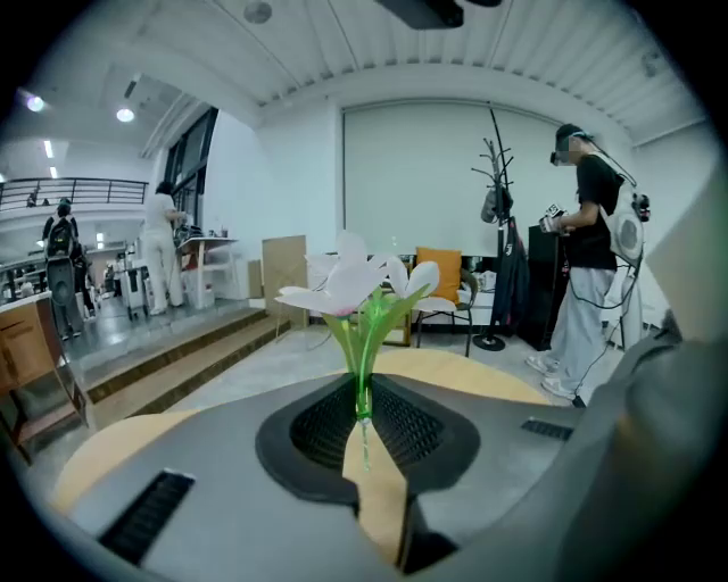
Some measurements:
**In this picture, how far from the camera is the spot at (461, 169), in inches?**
Maybe 55.4in.

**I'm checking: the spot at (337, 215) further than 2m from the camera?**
no

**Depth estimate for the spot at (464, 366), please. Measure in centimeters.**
41.2cm or so.

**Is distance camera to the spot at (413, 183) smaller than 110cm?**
no

